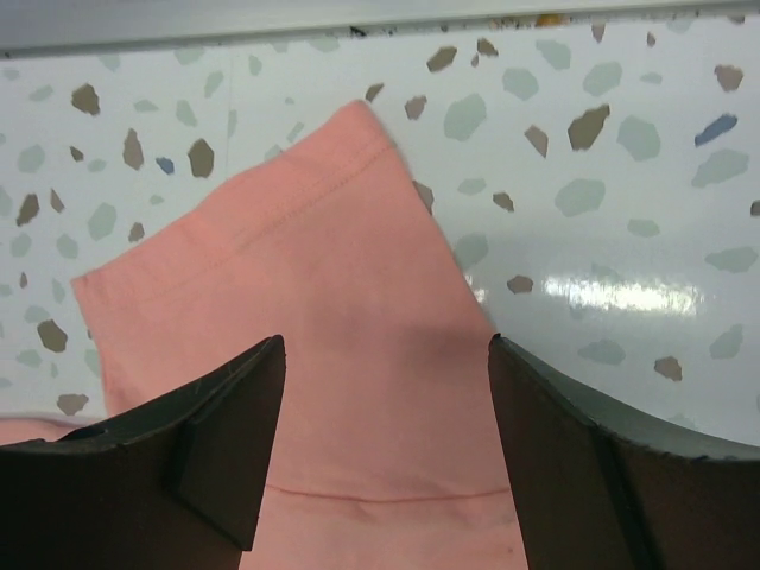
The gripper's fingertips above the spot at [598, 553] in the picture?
yes
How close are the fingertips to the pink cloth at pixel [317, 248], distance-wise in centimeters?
8.0 cm
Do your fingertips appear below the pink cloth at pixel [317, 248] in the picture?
yes
